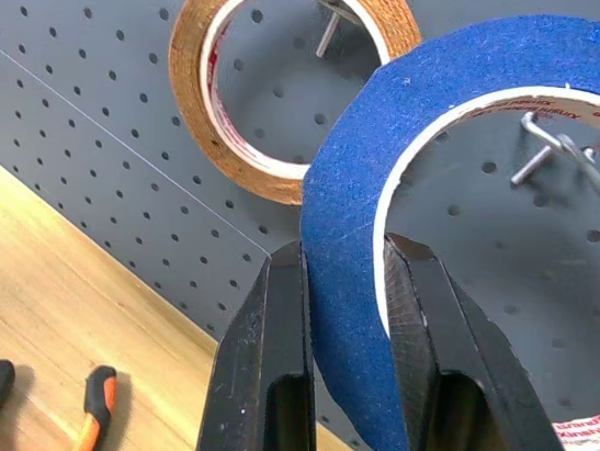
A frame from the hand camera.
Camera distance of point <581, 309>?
Approx. 175 mm
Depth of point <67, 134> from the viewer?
Approx. 277 mm
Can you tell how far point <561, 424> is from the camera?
Approx. 100 mm
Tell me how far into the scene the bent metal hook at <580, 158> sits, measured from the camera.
Approx. 148 mm
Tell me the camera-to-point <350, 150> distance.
Approx. 95 mm
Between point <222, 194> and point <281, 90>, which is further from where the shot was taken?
Point <222, 194>
